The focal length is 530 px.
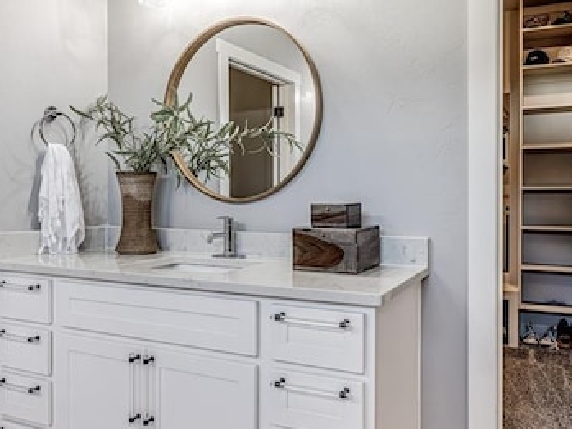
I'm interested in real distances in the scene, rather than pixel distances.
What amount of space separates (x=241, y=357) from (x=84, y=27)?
172 cm

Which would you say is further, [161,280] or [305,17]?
[305,17]

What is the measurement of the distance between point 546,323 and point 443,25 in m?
3.02

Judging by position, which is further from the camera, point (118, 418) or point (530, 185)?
point (530, 185)

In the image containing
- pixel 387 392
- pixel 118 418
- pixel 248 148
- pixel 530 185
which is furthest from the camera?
pixel 530 185

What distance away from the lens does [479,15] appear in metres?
1.69

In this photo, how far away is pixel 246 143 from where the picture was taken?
222cm

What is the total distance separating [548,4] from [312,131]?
9.66ft

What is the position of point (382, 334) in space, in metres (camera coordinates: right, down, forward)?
(0.26, 0.32, 1.42)

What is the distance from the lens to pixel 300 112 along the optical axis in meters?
2.07

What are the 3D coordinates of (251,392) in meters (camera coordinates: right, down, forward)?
(-0.09, 0.51, 1.53)

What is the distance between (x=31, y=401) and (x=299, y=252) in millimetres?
1102

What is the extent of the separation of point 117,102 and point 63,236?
2.24 ft

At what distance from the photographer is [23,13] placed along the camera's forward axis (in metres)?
2.21

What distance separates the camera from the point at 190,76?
2.35 metres

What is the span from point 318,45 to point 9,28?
1207mm

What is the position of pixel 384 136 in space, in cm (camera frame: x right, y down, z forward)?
(36, -28, 189)

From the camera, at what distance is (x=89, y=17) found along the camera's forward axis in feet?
8.10

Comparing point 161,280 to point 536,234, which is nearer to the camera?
point 161,280

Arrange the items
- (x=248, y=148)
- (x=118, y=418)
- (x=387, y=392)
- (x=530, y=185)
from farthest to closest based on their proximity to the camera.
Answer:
(x=530, y=185) > (x=248, y=148) > (x=118, y=418) > (x=387, y=392)

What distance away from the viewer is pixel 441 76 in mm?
1776

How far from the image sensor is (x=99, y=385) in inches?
71.0

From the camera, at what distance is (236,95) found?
2.25 meters
